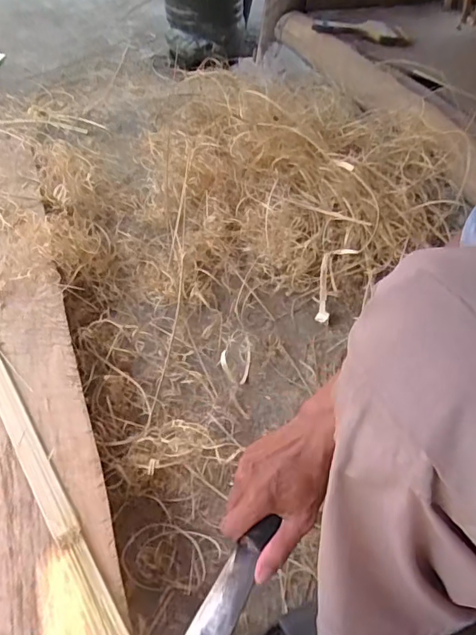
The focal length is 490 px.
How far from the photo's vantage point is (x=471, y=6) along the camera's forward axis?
1.174 metres

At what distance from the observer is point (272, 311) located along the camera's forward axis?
0.792 meters

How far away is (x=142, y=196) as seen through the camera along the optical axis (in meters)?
0.936

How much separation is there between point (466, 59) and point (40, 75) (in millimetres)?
1065

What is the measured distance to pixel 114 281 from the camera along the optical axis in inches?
31.53

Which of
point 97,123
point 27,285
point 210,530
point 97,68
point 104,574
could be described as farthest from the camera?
point 97,68

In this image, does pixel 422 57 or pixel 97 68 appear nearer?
pixel 422 57

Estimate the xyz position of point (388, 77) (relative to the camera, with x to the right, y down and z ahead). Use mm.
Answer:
(278, -445, 899)

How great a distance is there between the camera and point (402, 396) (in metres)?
0.187

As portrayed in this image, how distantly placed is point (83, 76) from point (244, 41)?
507 millimetres

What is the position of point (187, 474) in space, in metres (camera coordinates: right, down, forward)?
(-0.062, 0.191, 0.618)

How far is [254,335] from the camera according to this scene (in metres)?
0.737

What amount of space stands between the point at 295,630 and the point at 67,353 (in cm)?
39.2

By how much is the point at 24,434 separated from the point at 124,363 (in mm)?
190

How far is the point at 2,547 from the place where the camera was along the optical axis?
0.466 m

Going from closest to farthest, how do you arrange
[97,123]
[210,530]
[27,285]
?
[210,530], [27,285], [97,123]

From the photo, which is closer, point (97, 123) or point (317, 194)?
point (317, 194)

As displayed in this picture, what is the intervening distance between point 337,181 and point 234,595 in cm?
58.4

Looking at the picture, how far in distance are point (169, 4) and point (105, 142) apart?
50.8 cm

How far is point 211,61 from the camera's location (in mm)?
1266

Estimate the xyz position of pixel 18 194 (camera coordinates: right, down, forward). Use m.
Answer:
(-0.371, -0.208, 0.812)

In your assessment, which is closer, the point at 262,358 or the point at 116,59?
the point at 262,358

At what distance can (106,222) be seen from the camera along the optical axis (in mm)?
898
